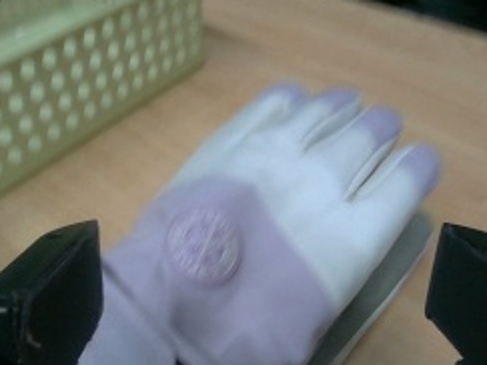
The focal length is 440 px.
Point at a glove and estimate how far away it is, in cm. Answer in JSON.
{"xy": [255, 245], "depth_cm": 16.5}
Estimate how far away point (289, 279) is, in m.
0.157
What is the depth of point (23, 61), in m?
0.249
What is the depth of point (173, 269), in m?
0.154
